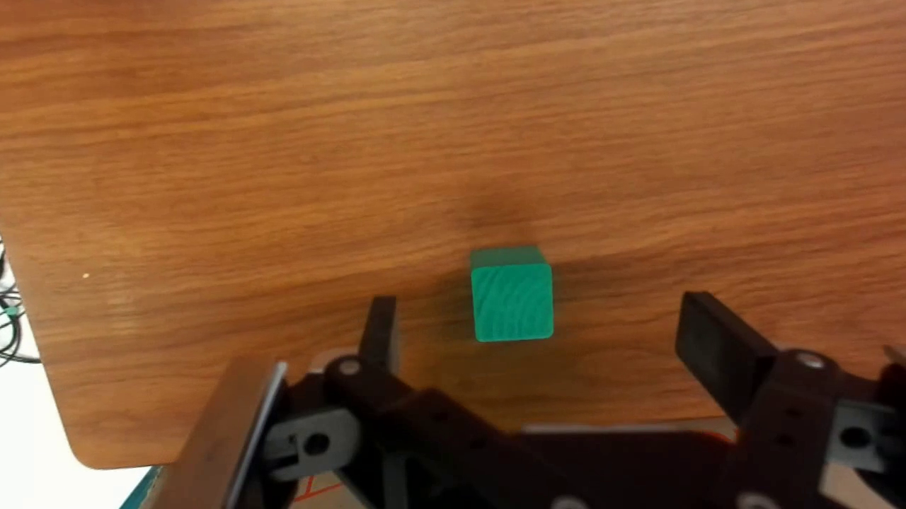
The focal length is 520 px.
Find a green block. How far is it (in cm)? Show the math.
Location: (511, 269)
Edge pixels: (472, 296), (552, 291)
Size in pixels = sqrt((552 - 472)^2 + (296 - 291)^2) = 80 px
Real size: about 3.0 cm
Distance from the camera = focal length * real size / size in pixels = 520 * 3.0 / 80 = 19.5 cm
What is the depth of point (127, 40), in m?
0.205
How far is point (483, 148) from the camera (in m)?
0.212
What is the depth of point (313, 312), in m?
0.234
